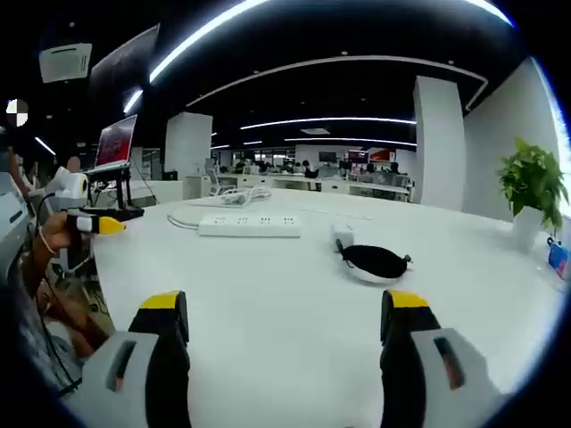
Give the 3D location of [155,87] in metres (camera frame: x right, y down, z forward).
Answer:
(-2.800, -2.724, 2.654)

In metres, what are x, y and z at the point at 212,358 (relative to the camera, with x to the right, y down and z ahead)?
(-0.052, 0.106, 0.099)

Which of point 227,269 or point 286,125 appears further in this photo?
point 286,125

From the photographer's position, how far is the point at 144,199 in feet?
5.473

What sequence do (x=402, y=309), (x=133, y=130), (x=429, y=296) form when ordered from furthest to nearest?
(x=133, y=130) > (x=429, y=296) > (x=402, y=309)

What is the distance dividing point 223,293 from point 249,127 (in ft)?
18.683

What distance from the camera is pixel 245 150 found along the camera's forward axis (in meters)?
5.433

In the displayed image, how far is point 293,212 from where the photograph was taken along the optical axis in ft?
1.872

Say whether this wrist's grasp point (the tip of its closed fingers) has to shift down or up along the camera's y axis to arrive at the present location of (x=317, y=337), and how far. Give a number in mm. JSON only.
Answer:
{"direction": "down", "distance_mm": 45}

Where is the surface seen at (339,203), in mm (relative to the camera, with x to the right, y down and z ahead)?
(229, -39, 764)

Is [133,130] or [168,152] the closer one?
[133,130]

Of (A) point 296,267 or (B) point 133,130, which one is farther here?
(B) point 133,130

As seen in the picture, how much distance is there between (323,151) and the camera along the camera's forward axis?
524.3 cm

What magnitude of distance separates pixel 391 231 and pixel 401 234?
2.9 centimetres

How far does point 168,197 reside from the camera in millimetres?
1903

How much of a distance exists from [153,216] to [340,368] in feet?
1.955

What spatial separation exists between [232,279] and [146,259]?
152 mm

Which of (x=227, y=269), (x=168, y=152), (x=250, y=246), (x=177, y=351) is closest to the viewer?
(x=177, y=351)

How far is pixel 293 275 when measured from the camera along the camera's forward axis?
22.5 cm

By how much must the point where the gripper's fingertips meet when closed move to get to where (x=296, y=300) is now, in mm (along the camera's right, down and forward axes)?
(1, 34, 50)

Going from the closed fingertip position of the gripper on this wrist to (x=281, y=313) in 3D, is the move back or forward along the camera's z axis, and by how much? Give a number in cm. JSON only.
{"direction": "forward", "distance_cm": 3.0}

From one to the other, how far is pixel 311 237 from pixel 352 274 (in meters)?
0.150

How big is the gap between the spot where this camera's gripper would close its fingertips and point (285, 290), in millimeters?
74

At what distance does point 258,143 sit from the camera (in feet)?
17.648

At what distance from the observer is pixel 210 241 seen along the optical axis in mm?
324

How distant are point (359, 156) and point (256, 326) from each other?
18.170ft

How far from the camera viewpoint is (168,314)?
0.072m
